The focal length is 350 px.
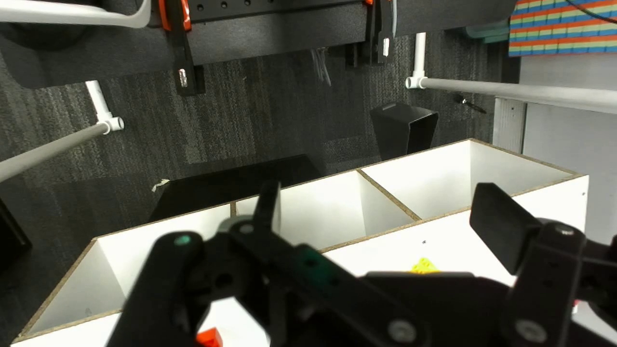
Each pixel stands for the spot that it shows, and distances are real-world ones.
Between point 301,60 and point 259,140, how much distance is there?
0.341 metres

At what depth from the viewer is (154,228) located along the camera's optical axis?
2.637 ft

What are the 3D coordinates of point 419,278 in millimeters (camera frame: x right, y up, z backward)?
(29, -28, -95)

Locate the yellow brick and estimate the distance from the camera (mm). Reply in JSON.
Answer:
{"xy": [424, 265], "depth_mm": 617}

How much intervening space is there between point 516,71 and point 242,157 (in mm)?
1200

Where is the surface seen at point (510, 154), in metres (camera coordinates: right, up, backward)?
(0.459, 0.047, -0.805)

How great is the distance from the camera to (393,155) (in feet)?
4.449

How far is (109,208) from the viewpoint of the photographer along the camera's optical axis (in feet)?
4.404

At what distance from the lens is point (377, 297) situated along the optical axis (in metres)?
0.076

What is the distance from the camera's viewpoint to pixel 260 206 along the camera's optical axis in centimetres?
13.2

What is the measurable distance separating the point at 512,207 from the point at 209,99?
50.05 inches

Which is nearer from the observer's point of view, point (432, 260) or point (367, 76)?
point (432, 260)

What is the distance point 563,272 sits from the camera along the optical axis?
0.088m

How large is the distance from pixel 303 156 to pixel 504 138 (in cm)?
91.2

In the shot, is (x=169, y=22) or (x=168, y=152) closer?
(x=169, y=22)

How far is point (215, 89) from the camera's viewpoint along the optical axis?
1283mm

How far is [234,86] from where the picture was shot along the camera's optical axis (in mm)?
1294

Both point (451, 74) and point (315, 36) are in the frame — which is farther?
point (451, 74)
